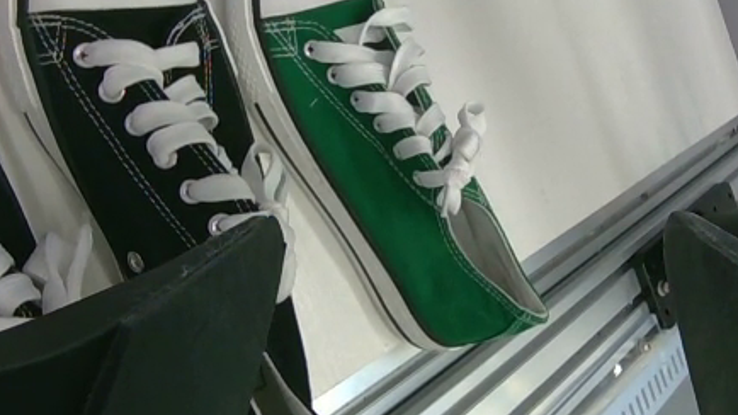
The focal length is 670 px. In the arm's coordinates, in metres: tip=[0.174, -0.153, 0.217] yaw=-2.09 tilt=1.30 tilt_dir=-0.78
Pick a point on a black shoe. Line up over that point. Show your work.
Black shoe: pixel (114, 51)
Going straight down, the gripper lands at: (160, 298)
Gap right in the image ≈ -0.048 m
Gap up in the image ≈ 0.084 m
Image right, in the arm's axes = (cos(yaw), sin(yaw)) = (cos(-2.09), sin(-2.09)) = (-0.496, -0.868)
Image up, in the arm's axes = (-sin(yaw), cos(yaw)) = (0.868, -0.496)
Move = gap right * image right + gap up * image up = -0.048 * (-0.496, -0.868) + 0.084 * (0.868, -0.496) = (0.097, 0.000) m
Goal = tip + move = (0.174, -0.153) + (0.097, 0.000) = (0.271, -0.153) m
Distance to move = sqrt(0.097^2 + 0.000^2) = 0.097 m
Lined up before the move (within 0.02 m)? 0.097 >= 0.02, so no
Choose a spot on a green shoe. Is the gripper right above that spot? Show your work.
Green shoe: pixel (330, 67)
Going straight down, the gripper lands at: (160, 298)
Gap right in the image ≈ 0.052 m
Gap up in the image ≈ 0.115 m
Image right, in the arm's axes = (cos(yaw), sin(yaw)) = (cos(-2.09), sin(-2.09)) = (-0.496, -0.868)
Image up, in the arm's axes = (-sin(yaw), cos(yaw)) = (0.868, -0.496)
Move = gap right * image right + gap up * image up = 0.052 * (-0.496, -0.868) + 0.115 * (0.868, -0.496) = (0.074, -0.102) m
Goal = tip + move = (0.174, -0.153) + (0.074, -0.102) = (0.248, -0.255) m
Distance to move = sqrt(0.074^2 + (-0.102)^2) = 0.126 m
Lined up (within 0.02 m)? 0.126 >= 0.02, so no
